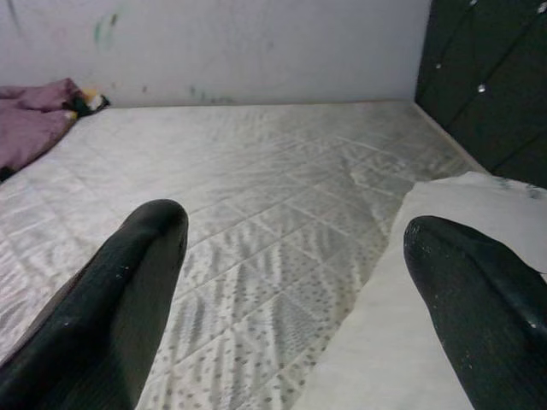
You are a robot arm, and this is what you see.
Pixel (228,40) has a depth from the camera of 47.2 in.
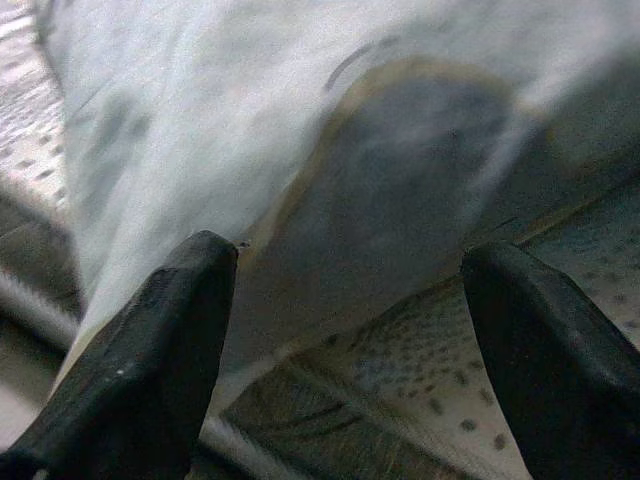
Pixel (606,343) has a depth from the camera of 2.4 in.
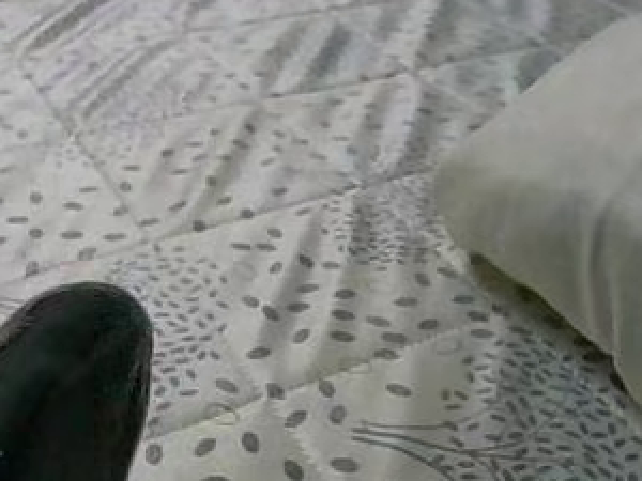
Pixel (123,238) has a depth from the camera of 13.9 in.
